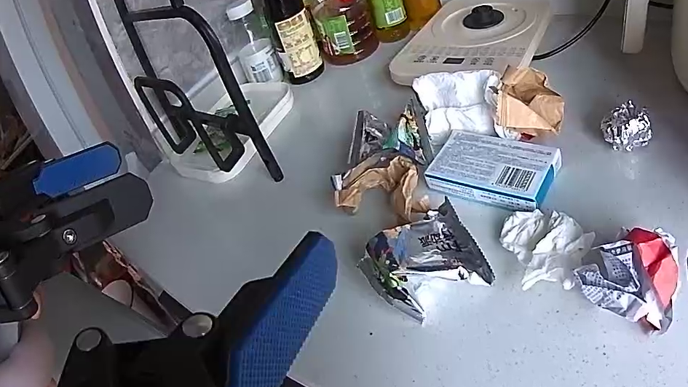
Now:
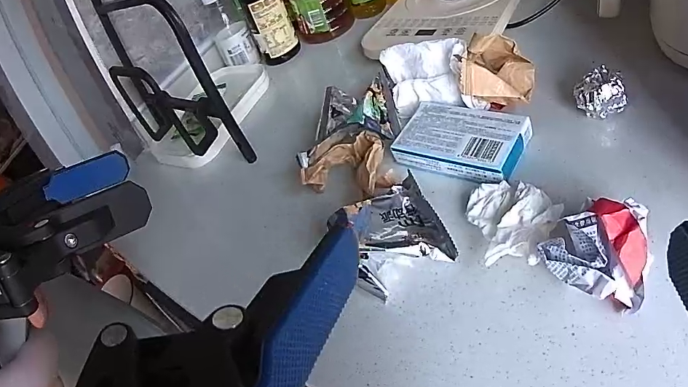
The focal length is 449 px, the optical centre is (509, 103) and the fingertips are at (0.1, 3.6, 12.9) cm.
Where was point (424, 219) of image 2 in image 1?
[461, 244]
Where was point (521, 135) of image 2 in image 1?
[552, 165]
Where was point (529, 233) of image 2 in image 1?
[563, 259]
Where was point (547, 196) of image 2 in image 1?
[579, 224]
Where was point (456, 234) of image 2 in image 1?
[492, 259]
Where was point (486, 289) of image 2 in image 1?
[522, 311]
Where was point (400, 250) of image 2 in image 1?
[438, 273]
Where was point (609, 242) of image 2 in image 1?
[643, 269]
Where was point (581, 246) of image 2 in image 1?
[614, 272]
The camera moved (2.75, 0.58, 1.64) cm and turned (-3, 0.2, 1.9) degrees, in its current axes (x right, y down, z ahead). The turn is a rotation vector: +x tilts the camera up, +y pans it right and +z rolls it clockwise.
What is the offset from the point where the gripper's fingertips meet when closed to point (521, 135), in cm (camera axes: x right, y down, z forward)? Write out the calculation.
In image 1: (552, 165)
Lens distortion: small
Corrected for the turn = (552, 165) rotated by (3, -0.2, -1.9) degrees = (552, 140)
Shift in x = 552 - 521 = 31 px
Pixels from centre = 552 - 509 = 43 px
Depth = (focal length * move right - pixels from centre * move ahead) / shift = (449 * 2.75 - 43 * 1.64) / 31 = (1234.75 - 70.52) / 31 = 1164.23 / 31 = 37.6 cm
Right of the camera = (x - centre x) * depth / focal length = (521 - 509) * 37.6 / 449 = 1.0 cm
Down from the camera = (y - centre y) * depth / focal length = (135 - 103) * 37.6 / 449 = 2.7 cm
Offset = (right, down, depth) - fingertips = (1.0, 2.7, 37.6) - (0.1, 3.6, 12.9) = (0.9, -0.9, 24.7) cm
Is that point where the fingertips would close? no
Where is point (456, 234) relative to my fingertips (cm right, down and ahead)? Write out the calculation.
In image 1: (492, 259)
Lens distortion: small
Corrected for the turn = (492, 259) rotated by (3, -0.2, -1.9) degrees = (495, 234)
Shift in x = 495 - 456 = 39 px
Pixels from centre = 495 - 509 = -14 px
Depth = (focal length * move right - pixels from centre * move ahead) / shift = (449 * 2.75 - (-14) * 1.64) / 39 = (1234.75 - (-22.96)) / 39 = 1257.71 / 39 = 32.2 cm
Right of the camera ~ -4.0 cm
Down from the camera ~ 9.7 cm
Offset = (right, down, depth) - fingertips = (-4.0, 9.7, 32.2) - (0.1, 3.6, 12.9) = (-4.1, 6.1, 19.3) cm
Is that point where the fingertips would close? no
